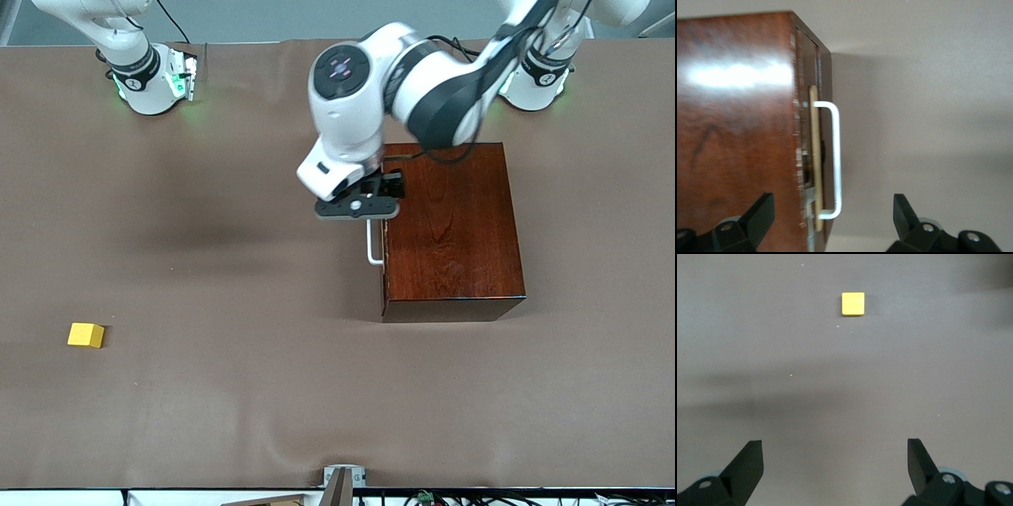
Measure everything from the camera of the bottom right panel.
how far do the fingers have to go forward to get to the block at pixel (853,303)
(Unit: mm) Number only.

414

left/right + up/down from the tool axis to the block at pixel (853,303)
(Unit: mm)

18 right, 129 up

